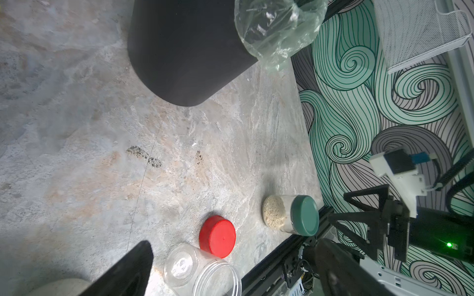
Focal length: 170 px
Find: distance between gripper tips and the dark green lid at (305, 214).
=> 31.7 centimeters
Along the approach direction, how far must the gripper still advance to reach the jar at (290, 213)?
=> 20.9 centimeters
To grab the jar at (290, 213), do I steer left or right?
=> Right
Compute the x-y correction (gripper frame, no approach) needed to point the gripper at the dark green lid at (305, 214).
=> 15.5 centimeters to the right / 18.9 centimeters down
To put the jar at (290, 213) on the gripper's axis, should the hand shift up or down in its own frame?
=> Down
